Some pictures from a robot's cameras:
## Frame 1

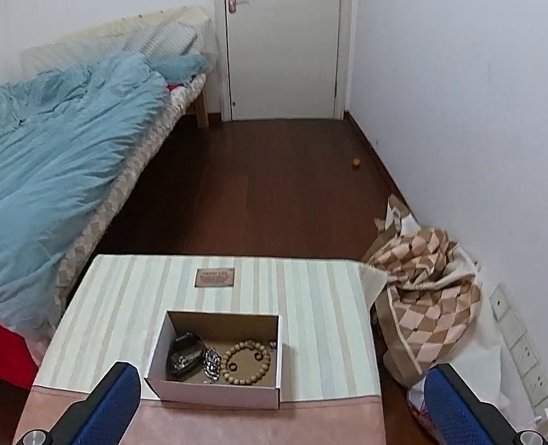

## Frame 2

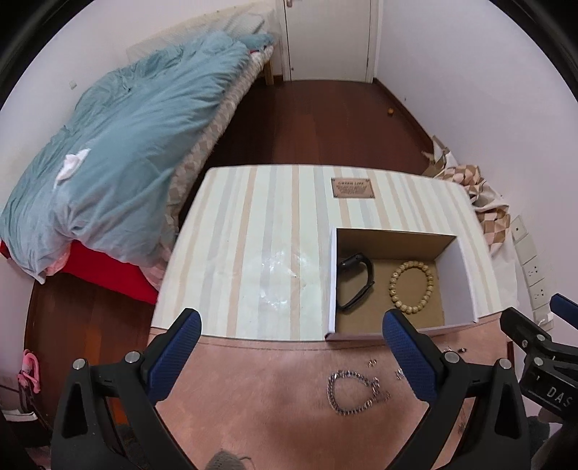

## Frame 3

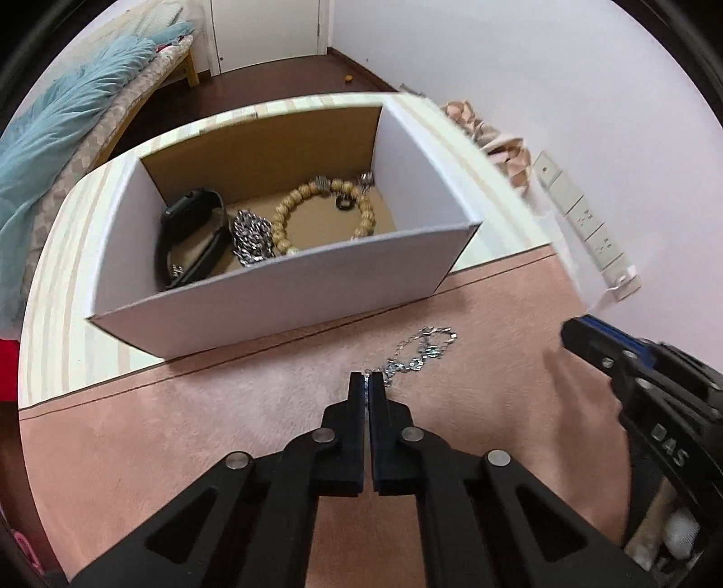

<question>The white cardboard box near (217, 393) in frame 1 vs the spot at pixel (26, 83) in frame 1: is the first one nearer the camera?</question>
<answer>yep</answer>
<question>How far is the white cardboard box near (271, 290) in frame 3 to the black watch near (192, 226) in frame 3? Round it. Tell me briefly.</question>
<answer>Best guess: 12 cm.</answer>
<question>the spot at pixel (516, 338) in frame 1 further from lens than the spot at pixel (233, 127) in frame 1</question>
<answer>nope</answer>
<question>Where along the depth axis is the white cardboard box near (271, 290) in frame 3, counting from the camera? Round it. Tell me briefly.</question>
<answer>It's about 11 cm away.</answer>
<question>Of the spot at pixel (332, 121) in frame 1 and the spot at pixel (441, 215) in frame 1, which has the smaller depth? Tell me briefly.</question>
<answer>Going with the spot at pixel (441, 215) in frame 1.</answer>
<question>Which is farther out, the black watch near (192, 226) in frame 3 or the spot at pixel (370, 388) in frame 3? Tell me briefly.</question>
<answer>The more distant is the black watch near (192, 226) in frame 3.</answer>
